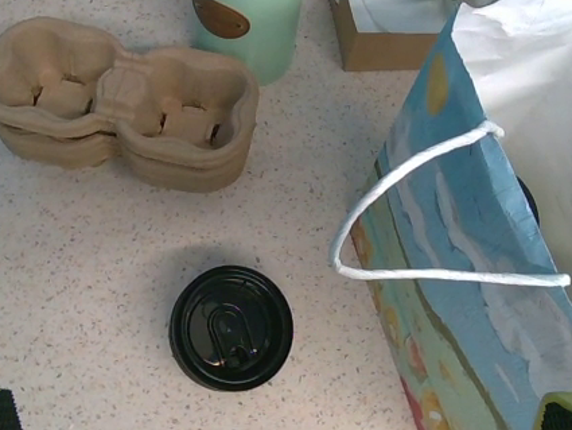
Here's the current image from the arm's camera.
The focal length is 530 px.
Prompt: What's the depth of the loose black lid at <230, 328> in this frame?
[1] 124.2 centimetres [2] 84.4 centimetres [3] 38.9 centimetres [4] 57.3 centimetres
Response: 3

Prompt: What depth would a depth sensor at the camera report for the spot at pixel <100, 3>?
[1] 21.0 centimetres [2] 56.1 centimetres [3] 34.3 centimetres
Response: 2

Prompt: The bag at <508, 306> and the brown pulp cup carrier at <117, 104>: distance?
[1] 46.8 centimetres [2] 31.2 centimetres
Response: 2

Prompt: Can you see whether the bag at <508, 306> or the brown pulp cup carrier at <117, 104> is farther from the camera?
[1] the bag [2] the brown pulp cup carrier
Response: 2

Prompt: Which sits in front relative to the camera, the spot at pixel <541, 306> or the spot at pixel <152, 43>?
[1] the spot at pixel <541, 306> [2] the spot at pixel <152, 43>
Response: 1

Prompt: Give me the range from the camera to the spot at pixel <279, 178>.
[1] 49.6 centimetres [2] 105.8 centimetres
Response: 1

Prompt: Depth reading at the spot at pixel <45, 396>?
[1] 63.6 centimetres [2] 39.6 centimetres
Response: 2

